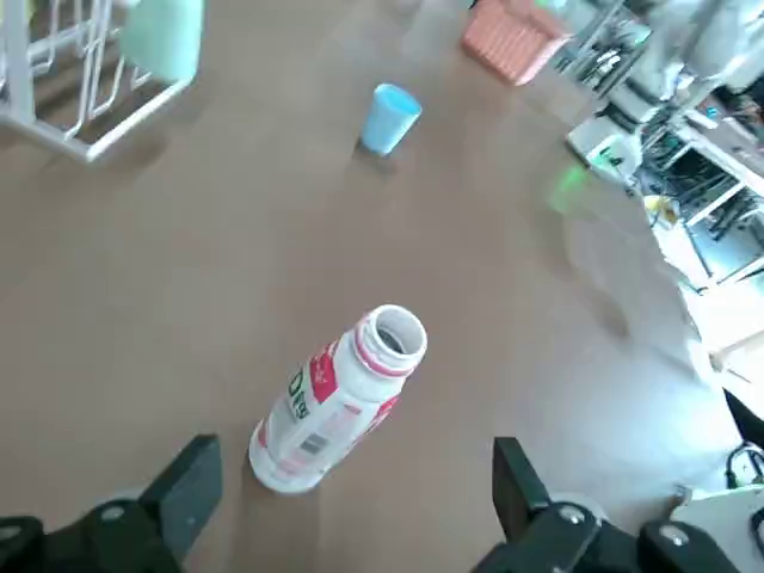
### narrower than 3.7 centimetres, the white bottle at (337, 400)?
no

### What's the distance from my viewpoint to the white bottle at (337, 400)? In centimetres, please. Use a full sentence.
The distance from the camera to the white bottle at (337, 400) is 26.8 centimetres.

